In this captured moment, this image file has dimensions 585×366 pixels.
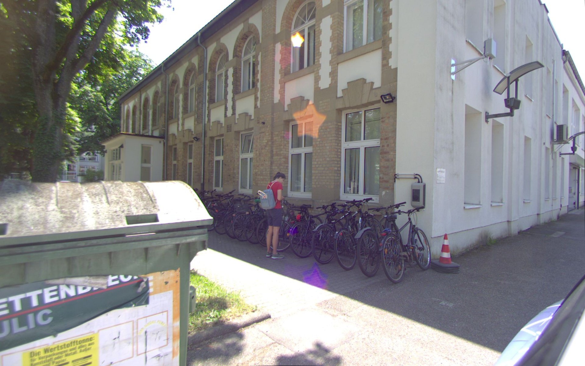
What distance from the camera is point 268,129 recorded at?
32.0 feet

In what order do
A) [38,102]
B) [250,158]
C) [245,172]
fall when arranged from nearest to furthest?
[38,102]
[250,158]
[245,172]

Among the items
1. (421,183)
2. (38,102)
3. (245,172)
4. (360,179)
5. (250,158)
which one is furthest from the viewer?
(245,172)

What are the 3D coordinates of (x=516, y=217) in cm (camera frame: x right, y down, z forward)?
(700, 113, 930)

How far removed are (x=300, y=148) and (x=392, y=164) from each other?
3227 mm

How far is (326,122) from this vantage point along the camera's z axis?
7.99 metres

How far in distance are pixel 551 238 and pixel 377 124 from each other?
6369mm

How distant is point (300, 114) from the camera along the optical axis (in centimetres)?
870

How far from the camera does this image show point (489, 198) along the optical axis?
9.11 m

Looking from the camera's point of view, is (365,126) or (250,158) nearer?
(365,126)

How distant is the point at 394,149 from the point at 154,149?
1431 centimetres

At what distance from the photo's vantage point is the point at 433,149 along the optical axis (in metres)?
5.82

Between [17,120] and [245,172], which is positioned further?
[17,120]

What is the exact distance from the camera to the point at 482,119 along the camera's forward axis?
7582mm

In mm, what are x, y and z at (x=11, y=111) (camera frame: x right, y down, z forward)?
(-10901, -2568, 11899)

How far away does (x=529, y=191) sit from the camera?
37.5ft

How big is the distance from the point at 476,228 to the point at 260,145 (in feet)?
21.3

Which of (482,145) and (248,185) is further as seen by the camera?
(248,185)

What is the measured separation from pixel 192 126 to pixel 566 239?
14578 millimetres

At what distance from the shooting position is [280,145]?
30.8 feet

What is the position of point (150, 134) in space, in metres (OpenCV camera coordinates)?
(-8.72, -2.70, 19.15)

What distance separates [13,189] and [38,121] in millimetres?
9128

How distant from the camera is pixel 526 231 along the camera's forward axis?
1020cm
